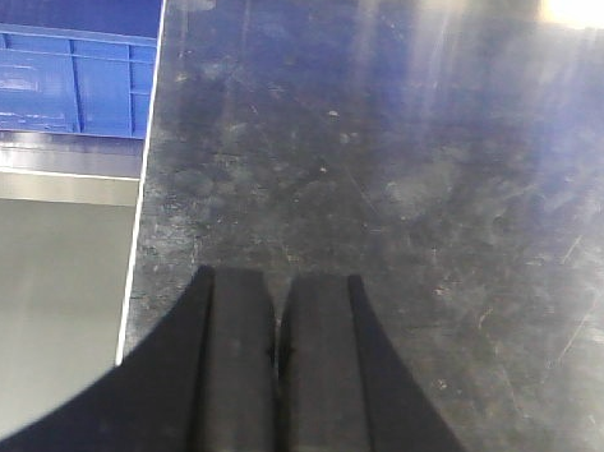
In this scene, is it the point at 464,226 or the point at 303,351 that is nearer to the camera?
the point at 303,351

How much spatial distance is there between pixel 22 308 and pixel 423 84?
0.924m

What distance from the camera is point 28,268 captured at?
3.654ft

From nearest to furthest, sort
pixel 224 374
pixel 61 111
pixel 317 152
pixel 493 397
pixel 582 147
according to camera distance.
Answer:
pixel 224 374 → pixel 493 397 → pixel 317 152 → pixel 582 147 → pixel 61 111

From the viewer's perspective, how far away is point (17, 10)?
2.950 feet

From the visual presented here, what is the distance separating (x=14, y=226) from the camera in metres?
1.157

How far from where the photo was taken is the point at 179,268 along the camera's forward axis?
262mm

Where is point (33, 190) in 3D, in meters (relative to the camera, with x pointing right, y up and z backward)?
(-0.327, 0.042, -0.755)

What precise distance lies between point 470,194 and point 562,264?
51mm

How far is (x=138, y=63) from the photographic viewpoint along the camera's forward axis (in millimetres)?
692

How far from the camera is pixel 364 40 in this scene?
37.0 cm

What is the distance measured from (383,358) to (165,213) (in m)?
0.197

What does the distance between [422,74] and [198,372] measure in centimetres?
30.6

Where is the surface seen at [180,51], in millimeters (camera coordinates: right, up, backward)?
(-66, 96, -337)

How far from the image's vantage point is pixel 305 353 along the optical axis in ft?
0.303

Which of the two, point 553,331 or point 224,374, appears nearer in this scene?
point 224,374

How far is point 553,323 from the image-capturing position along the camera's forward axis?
0.282 m

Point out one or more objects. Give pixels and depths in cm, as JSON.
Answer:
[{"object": "dark steel tabletop", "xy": [405, 153], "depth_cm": 32.3}]
